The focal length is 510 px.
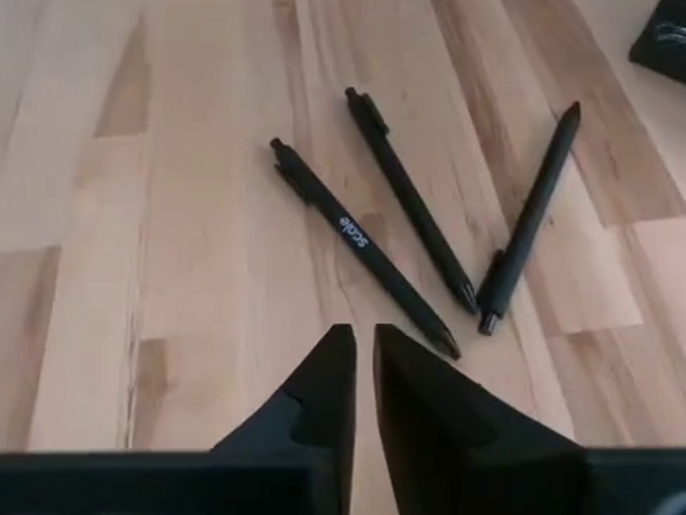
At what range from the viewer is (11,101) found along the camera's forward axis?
29.6cm

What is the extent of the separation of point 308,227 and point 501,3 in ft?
0.667

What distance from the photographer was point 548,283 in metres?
0.227

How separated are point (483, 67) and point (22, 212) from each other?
26.7cm

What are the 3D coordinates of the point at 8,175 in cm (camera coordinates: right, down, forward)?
(-18.5, -4.5, 26.8)

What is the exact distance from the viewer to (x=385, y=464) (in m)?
0.193

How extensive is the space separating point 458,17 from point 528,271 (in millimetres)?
179

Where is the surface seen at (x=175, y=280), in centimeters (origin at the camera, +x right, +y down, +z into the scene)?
(-7.9, 1.1, 23.4)

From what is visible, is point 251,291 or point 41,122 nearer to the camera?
point 251,291

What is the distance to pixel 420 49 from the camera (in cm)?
30.5

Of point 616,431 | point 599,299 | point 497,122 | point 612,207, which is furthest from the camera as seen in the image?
point 497,122

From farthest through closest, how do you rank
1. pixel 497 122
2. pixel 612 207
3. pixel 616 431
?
pixel 497 122 > pixel 612 207 > pixel 616 431

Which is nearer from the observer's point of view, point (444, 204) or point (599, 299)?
point (599, 299)

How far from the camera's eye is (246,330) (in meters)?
0.221

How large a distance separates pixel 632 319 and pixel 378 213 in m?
0.120

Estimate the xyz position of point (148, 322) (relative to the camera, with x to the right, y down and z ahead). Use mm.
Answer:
(-88, 29, 224)

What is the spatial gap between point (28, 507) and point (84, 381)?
0.659ft

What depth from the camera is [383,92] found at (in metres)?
0.289

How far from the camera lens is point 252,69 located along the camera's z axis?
0.302 metres

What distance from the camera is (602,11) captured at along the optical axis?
12.40 inches

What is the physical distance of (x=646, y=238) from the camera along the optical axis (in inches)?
9.33

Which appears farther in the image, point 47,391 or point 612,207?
point 612,207
